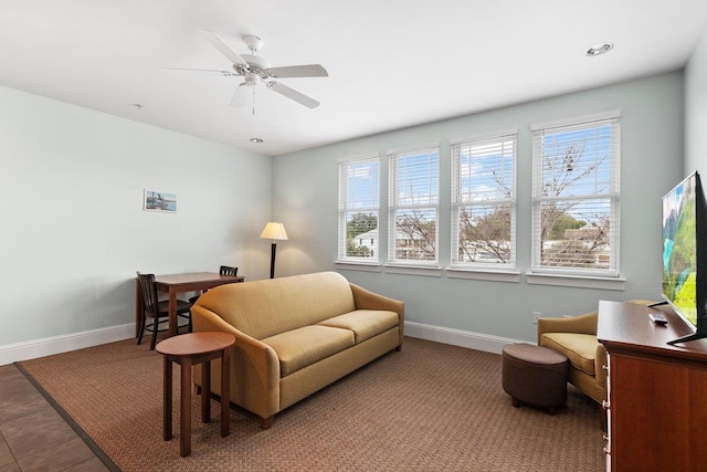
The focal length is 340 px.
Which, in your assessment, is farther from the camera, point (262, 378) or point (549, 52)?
point (549, 52)

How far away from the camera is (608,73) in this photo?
9.82 feet

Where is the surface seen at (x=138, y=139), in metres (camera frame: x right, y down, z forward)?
(-2.79, -1.25, 4.39)

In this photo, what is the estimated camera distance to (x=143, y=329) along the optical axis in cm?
407

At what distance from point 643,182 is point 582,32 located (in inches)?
60.3

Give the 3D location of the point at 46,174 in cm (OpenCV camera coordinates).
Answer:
(-332, -67, 367)

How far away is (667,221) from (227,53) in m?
2.88

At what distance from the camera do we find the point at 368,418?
2.46 m

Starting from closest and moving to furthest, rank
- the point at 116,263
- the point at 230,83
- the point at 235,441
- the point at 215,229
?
the point at 235,441
the point at 230,83
the point at 116,263
the point at 215,229

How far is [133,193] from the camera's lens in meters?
4.34

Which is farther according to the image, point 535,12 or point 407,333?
point 407,333

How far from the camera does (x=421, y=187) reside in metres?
4.45

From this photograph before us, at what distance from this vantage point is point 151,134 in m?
4.51

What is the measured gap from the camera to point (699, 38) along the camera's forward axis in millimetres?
2436

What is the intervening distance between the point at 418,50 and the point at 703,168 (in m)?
2.19

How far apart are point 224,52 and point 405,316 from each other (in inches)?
141

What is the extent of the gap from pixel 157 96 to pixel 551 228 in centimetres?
439

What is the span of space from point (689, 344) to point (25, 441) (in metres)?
3.59

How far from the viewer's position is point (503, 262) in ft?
12.6

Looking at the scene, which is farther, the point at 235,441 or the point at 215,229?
the point at 215,229

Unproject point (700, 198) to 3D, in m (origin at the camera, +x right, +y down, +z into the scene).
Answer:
(1.40, -0.15, 1.36)

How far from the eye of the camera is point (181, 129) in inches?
184

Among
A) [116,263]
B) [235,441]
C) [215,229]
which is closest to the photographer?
[235,441]
